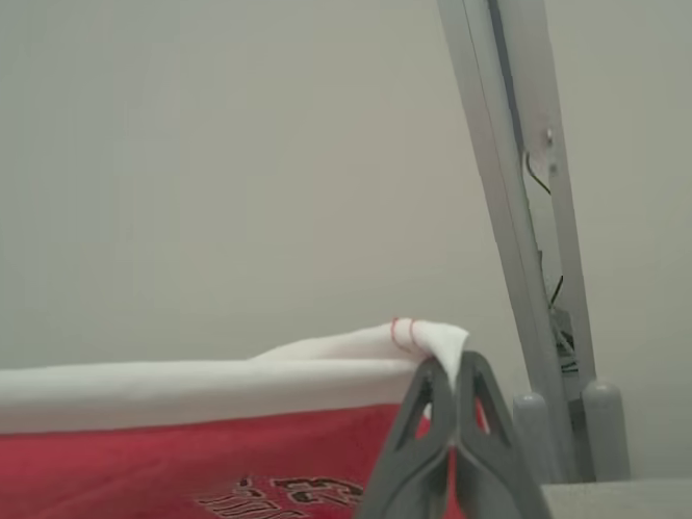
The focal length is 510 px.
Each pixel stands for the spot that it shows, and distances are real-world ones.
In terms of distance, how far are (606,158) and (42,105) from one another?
572 millimetres

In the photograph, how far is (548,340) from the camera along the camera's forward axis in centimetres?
48.9

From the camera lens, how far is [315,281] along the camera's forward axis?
57.2 centimetres

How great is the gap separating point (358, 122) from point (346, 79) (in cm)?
3.6

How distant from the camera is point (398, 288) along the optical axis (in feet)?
1.756

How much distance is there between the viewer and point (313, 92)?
0.494 m

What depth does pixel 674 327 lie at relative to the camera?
0.438m

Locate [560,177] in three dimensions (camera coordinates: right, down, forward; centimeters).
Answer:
(18.4, -7.4, 43.3)

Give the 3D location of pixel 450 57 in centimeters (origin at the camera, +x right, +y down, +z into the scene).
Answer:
(8.5, -16.6, 43.5)

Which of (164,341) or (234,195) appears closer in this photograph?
(234,195)

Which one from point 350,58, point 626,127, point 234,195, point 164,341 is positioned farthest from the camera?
point 164,341

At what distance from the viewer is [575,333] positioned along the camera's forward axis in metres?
0.478

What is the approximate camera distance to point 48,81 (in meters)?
0.601

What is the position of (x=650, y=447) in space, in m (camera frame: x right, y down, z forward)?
(0.330, 0.204, 0.494)

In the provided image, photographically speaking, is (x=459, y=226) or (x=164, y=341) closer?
(x=459, y=226)

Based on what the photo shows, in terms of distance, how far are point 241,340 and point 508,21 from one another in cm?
44.8

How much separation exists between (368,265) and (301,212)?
0.086 m

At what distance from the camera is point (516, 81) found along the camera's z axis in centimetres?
42.2

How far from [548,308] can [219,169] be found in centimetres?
36.0

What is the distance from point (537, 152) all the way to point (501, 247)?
0.303 ft

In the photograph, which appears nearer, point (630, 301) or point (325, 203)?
point (630, 301)

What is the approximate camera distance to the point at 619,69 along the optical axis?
0.387 meters

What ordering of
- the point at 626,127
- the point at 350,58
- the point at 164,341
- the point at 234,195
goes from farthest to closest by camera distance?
the point at 164,341 → the point at 234,195 → the point at 350,58 → the point at 626,127
